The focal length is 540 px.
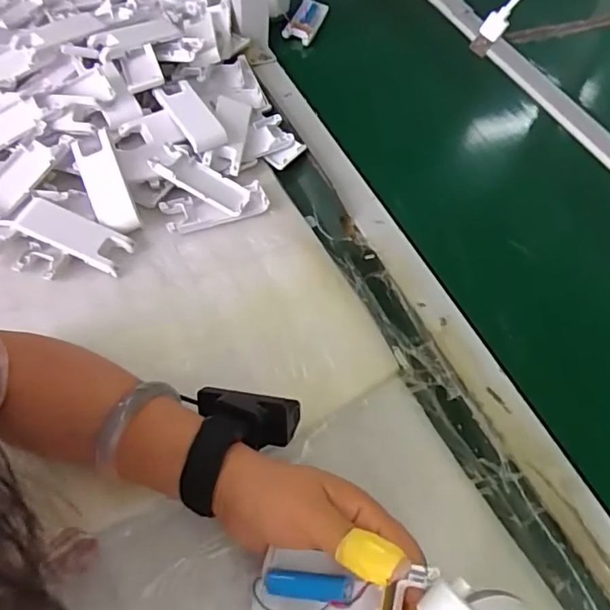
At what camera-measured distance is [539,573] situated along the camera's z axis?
0.383 meters

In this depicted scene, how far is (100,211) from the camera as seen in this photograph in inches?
20.23

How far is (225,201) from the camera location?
1.766ft

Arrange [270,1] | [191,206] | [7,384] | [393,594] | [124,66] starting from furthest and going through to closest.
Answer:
[270,1]
[124,66]
[191,206]
[7,384]
[393,594]

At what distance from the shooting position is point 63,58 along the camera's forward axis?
58.5 centimetres

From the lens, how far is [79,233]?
502 mm

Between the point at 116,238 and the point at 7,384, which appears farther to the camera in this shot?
the point at 116,238

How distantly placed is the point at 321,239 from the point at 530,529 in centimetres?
31.1

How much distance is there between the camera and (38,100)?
1.741 ft

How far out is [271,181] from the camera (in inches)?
22.71

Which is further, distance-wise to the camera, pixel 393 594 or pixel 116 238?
pixel 116 238

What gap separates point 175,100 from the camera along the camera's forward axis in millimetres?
572

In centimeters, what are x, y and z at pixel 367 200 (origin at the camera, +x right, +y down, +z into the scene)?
(6.8, -11.3, 58.1)

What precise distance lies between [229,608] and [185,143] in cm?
42.9

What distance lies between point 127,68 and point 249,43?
0.168m

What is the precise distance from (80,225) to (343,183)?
0.276 metres

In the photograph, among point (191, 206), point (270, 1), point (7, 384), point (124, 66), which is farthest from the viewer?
point (270, 1)

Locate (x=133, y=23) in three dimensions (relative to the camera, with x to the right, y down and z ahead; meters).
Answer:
(-0.201, -0.330, 0.630)

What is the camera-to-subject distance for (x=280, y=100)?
675mm

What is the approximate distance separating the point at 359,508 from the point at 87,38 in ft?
1.838

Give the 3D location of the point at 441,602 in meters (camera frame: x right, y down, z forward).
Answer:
(0.065, 0.142, 0.256)

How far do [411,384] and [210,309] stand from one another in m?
0.189
